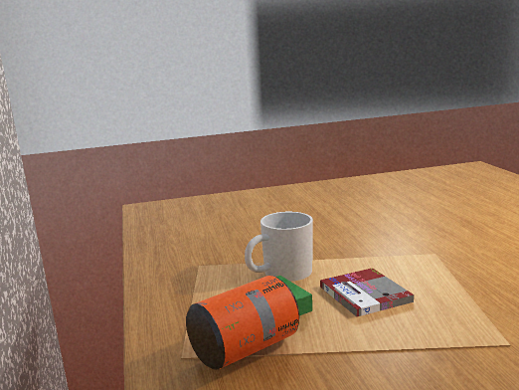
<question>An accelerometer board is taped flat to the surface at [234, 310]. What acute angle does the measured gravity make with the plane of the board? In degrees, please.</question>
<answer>56 deg</answer>
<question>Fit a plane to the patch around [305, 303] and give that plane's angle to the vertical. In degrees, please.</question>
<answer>0 deg</answer>
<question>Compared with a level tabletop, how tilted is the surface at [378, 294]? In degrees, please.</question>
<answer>1 deg</answer>
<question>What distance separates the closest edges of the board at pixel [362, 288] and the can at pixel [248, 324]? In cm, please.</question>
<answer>9 cm</answer>
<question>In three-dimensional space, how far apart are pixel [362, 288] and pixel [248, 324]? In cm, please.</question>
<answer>22 cm</answer>
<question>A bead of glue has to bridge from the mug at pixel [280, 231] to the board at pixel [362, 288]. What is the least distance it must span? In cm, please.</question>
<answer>3 cm</answer>
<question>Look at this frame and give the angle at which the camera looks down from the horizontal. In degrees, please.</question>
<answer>17 deg</answer>
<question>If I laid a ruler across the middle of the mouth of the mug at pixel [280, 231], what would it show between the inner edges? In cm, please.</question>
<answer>7 cm</answer>
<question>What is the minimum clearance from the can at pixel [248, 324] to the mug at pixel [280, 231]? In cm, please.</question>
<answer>9 cm</answer>
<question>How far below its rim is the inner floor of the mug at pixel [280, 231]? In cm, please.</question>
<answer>7 cm</answer>
